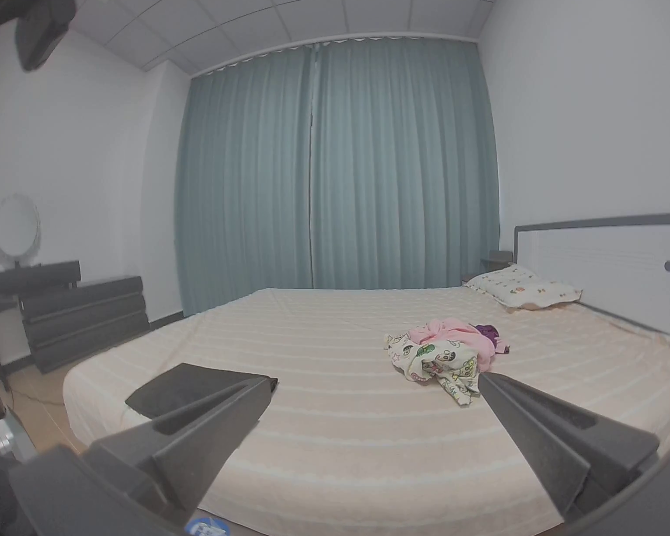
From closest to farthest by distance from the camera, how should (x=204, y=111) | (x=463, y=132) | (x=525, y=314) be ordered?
(x=525, y=314) < (x=463, y=132) < (x=204, y=111)

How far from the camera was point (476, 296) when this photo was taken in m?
1.173

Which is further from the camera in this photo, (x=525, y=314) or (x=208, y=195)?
(x=208, y=195)

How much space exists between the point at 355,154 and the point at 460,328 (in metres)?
1.721

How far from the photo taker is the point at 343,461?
292mm

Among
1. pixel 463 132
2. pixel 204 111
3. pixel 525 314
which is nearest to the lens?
pixel 525 314

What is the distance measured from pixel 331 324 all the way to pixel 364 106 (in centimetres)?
191.6

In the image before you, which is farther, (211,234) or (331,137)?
(211,234)

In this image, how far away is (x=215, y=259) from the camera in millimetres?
2246

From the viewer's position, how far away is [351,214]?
1919 mm

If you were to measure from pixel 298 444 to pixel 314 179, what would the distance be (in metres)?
1.941

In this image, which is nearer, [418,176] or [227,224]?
[418,176]

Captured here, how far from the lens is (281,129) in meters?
1.952

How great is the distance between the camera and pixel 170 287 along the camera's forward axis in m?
2.238

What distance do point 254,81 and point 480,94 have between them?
2281 mm

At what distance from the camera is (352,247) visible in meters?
1.950

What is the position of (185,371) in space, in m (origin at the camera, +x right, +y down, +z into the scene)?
(-0.412, 0.275, 0.531)

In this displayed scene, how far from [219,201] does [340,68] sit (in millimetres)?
1780

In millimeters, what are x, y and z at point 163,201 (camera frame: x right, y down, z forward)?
(-1862, -694, 2110)

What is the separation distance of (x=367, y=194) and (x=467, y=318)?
4.457 ft

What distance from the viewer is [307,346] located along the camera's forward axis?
73.9 centimetres

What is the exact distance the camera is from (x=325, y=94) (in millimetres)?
1832

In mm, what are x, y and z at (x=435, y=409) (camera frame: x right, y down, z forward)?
(196, 291, 386)
